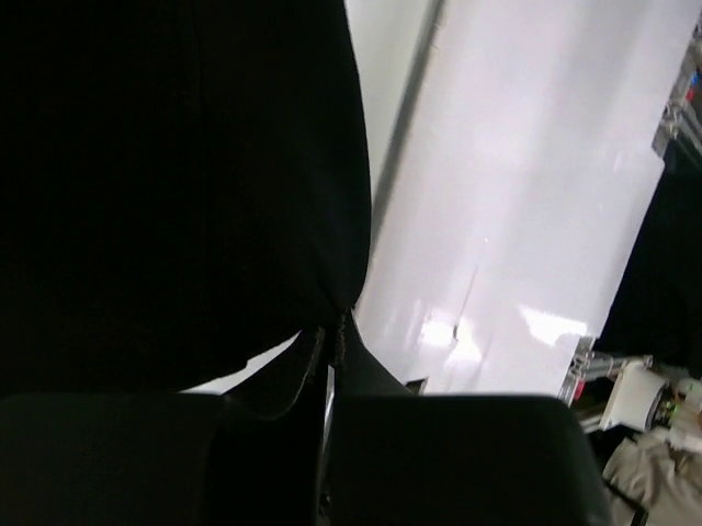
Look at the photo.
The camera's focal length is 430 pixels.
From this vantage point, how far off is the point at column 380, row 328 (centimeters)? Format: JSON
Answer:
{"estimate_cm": 37.8}
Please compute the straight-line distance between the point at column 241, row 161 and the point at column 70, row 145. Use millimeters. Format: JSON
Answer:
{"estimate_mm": 75}
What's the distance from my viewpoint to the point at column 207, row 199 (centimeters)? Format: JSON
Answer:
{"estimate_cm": 20.1}
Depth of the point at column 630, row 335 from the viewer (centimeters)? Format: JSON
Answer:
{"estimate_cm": 75.9}
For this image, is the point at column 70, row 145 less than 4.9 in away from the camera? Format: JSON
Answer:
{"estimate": false}
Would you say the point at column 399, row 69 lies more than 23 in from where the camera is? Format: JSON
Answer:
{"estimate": false}
